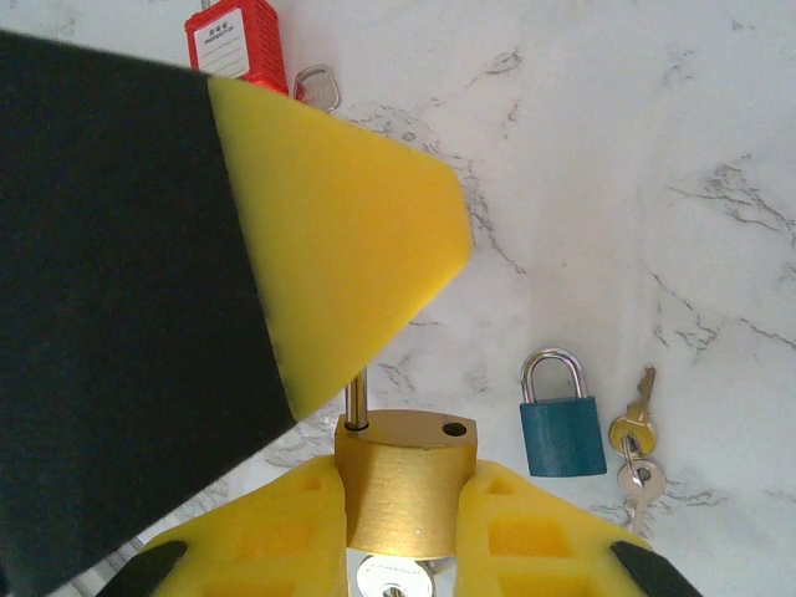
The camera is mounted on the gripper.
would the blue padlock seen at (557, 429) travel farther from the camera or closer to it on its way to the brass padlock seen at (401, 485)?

Closer

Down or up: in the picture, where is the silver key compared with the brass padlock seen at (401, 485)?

Down

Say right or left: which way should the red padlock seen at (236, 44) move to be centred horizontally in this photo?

Right

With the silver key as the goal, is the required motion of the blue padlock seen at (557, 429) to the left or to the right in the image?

Left

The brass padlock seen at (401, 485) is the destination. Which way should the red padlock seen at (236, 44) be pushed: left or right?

Right

